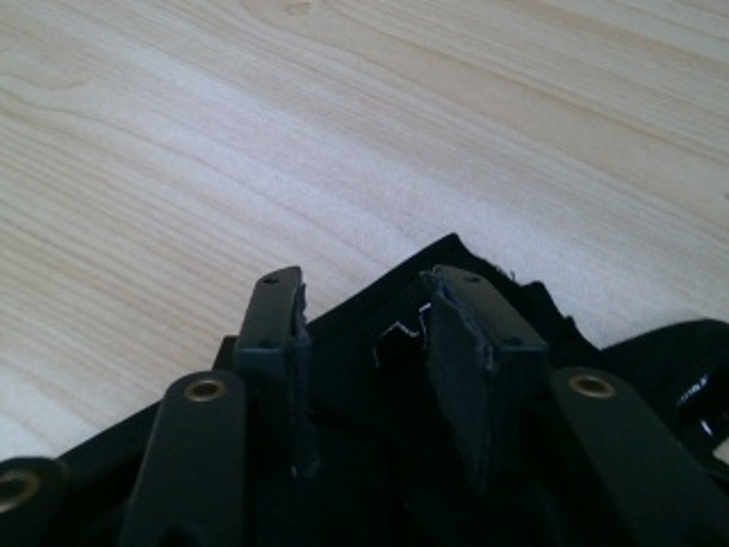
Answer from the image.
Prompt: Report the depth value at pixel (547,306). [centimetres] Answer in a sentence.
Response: The distance between the lens and pixel (547,306) is 15.0 cm.

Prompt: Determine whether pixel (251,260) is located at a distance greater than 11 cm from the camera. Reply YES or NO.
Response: YES.

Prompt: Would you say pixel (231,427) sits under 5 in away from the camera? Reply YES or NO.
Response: YES.

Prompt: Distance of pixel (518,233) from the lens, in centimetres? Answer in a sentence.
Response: Looking through the camera, pixel (518,233) is about 15.7 cm away.

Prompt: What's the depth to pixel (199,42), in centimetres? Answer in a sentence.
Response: From where the picture was taken, pixel (199,42) is about 17.9 cm away.

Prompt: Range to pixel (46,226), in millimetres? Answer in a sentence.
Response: Measured from the camera, pixel (46,226) is 158 mm away.

